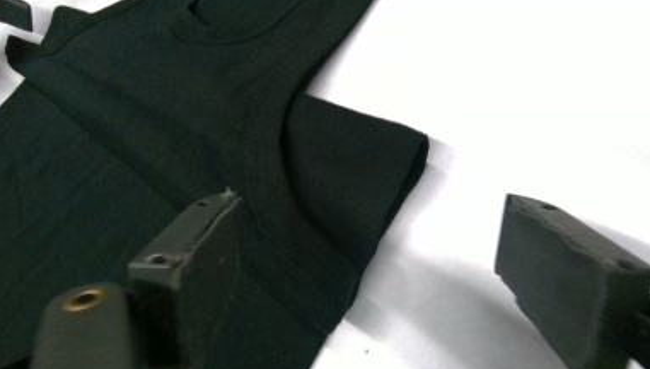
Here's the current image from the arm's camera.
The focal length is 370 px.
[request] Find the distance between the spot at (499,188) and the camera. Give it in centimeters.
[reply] The estimated depth of the spot at (499,188) from the camera is 12.7 centimeters.
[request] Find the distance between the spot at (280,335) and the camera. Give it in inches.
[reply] The camera sees the spot at (280,335) at a depth of 5.3 inches.
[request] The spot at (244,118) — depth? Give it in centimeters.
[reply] From the viewpoint of this photo, the spot at (244,118) is 18.6 centimeters away.
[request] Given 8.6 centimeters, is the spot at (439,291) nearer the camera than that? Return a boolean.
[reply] False
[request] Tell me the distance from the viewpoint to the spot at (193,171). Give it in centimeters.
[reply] In camera coordinates, the spot at (193,171) has a depth of 18.8 centimeters.
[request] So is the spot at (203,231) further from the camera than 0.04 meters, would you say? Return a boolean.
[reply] True
